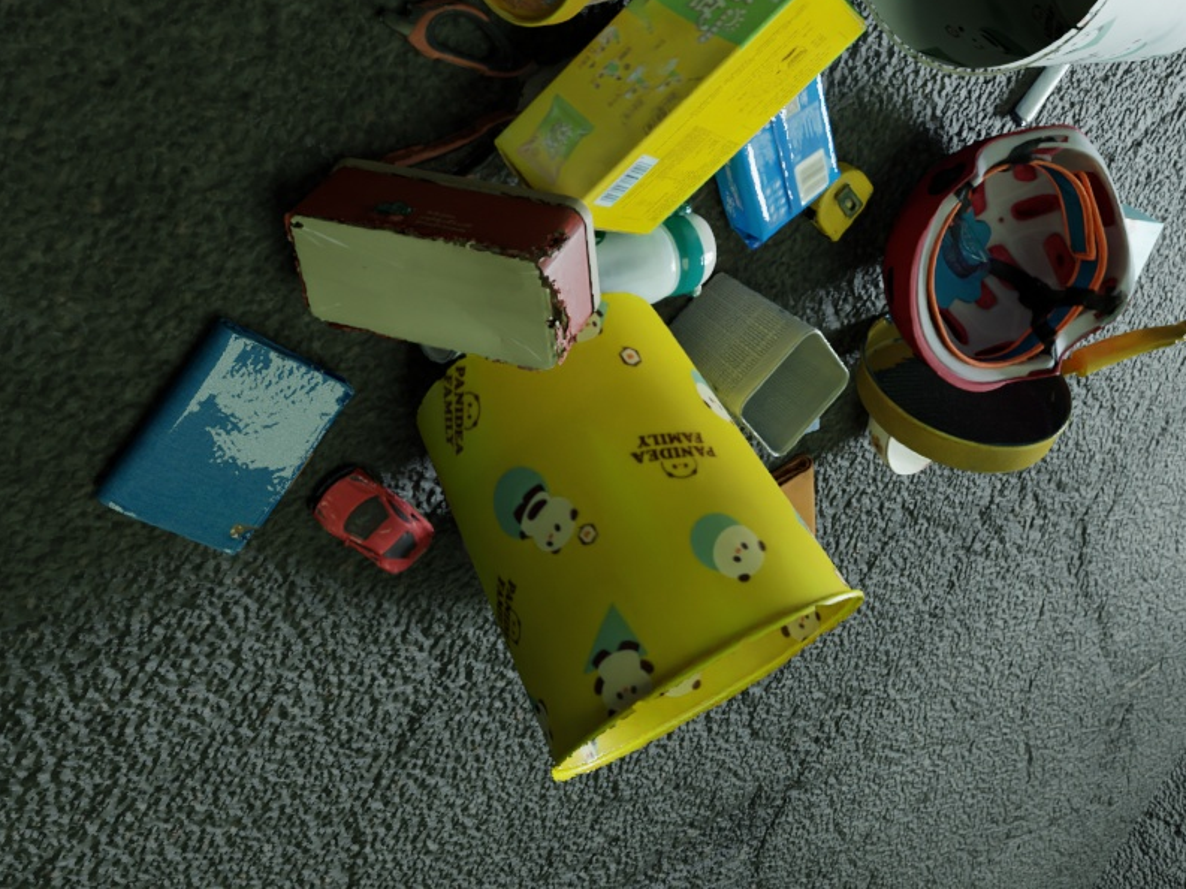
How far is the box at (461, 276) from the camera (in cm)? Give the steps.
Edge pixels: (286, 228), (599, 290)
Real size across the line of sight ≈ 18.5 cm
Size in the image = sqrt((599 - 286)^2 + (290 - 228)^2) = 319 px
Focal length ≈ 1370 px
Distance = focal length * real size / size in the image = 1370 * 18.5 / 319 = 79.5 cm
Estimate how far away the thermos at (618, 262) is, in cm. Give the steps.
Edge pixels: (420, 348), (716, 251)
Real size across the line of sight ≈ 21.5 cm
Size in the image = sqrt((716 - 420)^2 + (348 - 251)^2) = 311 px
Distance = focal length * real size / size in the image = 1370 * 21.5 / 311 = 94.7 cm
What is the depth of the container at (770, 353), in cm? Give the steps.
Edge pixels: (690, 302), (817, 428)
Real size across the line of sight ≈ 14.1 cm
Size in the image = sqrt((817 - 690)^2 + (428 - 302)^2) = 179 px
Distance = focal length * real size / size in the image = 1370 * 14.1 / 179 = 107.9 cm
